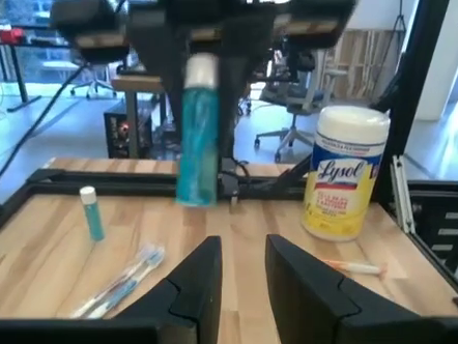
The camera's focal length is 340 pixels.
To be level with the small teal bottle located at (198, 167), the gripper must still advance 0.09 meters.
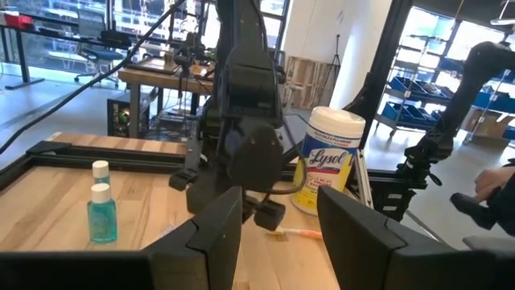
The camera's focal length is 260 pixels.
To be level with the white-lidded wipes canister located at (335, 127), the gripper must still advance 0.37 meters.
